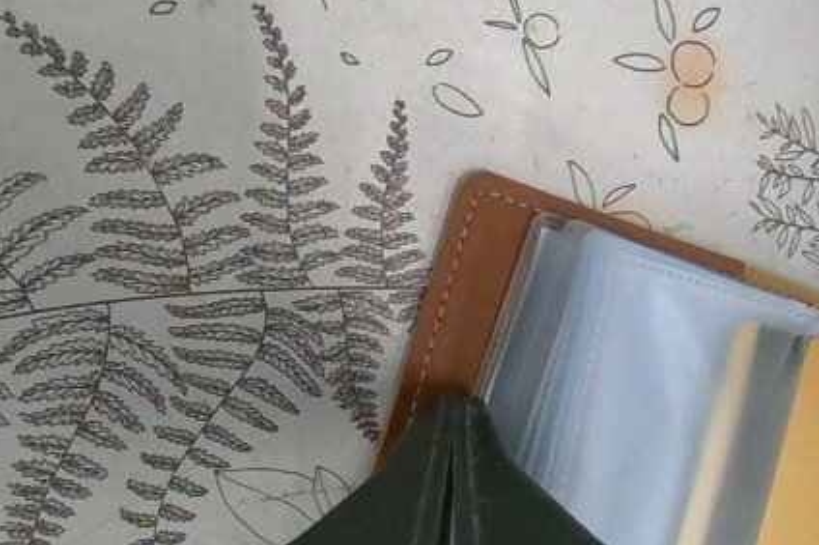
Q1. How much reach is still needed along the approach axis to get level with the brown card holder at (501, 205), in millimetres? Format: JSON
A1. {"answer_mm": 31}

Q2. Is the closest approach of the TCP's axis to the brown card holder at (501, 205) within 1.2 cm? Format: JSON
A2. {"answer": false}

